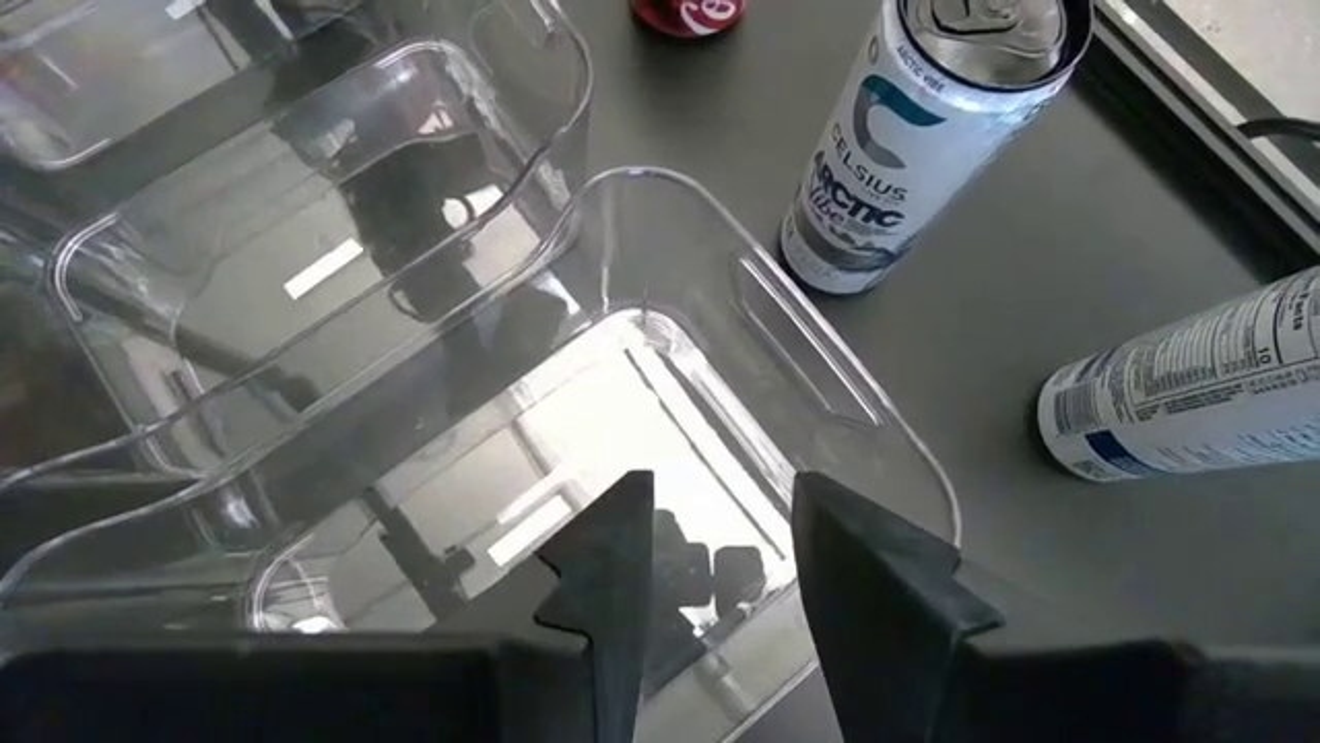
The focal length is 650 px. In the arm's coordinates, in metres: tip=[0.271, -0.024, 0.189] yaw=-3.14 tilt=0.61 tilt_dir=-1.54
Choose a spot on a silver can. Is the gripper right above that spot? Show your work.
Silver can: pixel (964, 65)
Going straight down, the gripper lands at: (694, 520)
Error right in the picture: about 0.070 m
Error up in the picture: about 0.117 m
Picture right, in the arm's axes = (cos(yaw), sin(yaw)) = (cos(-3.14), sin(-3.14)) = (-1.000, -0.002)
Picture up, in the arm's axes = (-sin(yaw), cos(yaw)) = (0.002, -1.000)
Move = error right * picture right + error up * picture up = 0.070 * (-1.000, -0.002) + 0.117 * (0.002, -1.000) = (-0.070, -0.117) m
Target = tip + move = (0.271, -0.024) + (-0.070, -0.117) = (0.201, -0.141) m
Distance to move = sqrt((-0.070)^2 + (-0.117)^2) = 0.136 m
Lined up (within 0.02 m)? 0.136 >= 0.02, so no
